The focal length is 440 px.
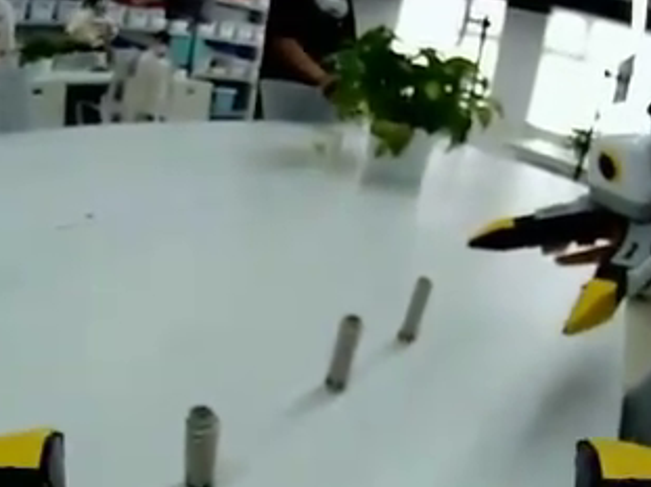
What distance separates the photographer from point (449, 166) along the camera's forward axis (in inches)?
51.13

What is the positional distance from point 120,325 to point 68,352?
0.05m

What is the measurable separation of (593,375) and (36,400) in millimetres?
459

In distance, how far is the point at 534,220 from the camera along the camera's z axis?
0.34 meters

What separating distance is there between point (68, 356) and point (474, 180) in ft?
3.67

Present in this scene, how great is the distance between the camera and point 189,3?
3.50m

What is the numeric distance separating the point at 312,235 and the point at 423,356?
262 mm

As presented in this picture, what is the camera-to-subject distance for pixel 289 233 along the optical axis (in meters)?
0.57

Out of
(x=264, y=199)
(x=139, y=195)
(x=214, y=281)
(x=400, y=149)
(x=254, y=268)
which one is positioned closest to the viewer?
(x=214, y=281)

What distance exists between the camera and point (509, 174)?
1436 millimetres

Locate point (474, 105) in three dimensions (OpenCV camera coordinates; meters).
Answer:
(0.318, -0.296, 0.884)

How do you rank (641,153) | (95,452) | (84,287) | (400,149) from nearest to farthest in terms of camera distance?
(95,452)
(641,153)
(84,287)
(400,149)

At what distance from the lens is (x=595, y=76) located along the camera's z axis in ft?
13.04

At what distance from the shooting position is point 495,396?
1.046 feet

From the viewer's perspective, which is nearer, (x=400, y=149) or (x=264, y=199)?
(x=264, y=199)

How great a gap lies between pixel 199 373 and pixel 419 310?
185mm

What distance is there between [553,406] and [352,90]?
2.537 feet

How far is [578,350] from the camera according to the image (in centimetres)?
39.8

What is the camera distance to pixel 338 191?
80.2cm

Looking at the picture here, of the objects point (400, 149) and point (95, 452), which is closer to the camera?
point (95, 452)

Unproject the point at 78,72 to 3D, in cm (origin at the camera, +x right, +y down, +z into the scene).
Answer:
(-181.9, -125.2, 272.8)

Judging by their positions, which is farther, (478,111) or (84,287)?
(478,111)

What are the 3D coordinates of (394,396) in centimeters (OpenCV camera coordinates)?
(5.0, 11.0, 30.5)
